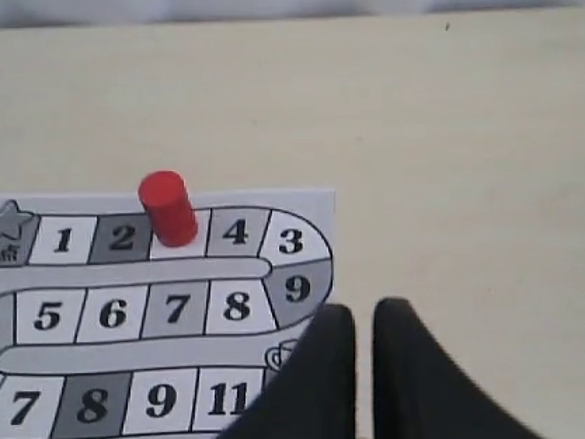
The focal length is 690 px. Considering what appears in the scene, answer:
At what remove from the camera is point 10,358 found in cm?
51.6

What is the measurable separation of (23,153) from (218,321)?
9.97 inches

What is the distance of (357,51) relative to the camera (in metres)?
0.67

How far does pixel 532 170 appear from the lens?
0.57m

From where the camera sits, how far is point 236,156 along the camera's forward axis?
60.7cm

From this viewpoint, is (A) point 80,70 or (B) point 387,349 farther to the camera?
(A) point 80,70

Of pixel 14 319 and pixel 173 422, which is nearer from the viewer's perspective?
pixel 173 422

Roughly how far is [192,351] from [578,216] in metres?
0.32

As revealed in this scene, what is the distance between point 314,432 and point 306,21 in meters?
0.67

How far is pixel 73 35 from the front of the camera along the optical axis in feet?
2.36

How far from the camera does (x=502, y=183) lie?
567mm

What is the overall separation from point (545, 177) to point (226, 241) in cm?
26.9

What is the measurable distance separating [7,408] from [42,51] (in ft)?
1.22

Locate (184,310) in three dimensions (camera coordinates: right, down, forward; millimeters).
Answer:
(-80, 68, 525)

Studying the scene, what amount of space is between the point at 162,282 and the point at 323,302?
0.413 feet

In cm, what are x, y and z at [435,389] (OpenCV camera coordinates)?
(1.8, 2.1, 8.5)

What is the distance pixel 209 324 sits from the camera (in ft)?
1.69

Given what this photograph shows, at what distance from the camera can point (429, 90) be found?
0.64m

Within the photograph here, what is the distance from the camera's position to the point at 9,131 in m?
0.65

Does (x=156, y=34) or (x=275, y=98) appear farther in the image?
(x=156, y=34)

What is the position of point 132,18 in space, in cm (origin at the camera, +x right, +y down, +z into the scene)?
(-16.5, -20.9, 72.4)

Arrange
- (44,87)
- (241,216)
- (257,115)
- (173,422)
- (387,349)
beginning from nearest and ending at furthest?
(387,349) < (173,422) < (241,216) < (257,115) < (44,87)

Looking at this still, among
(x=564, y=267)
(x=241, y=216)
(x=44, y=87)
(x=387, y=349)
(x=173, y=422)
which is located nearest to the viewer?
(x=387, y=349)
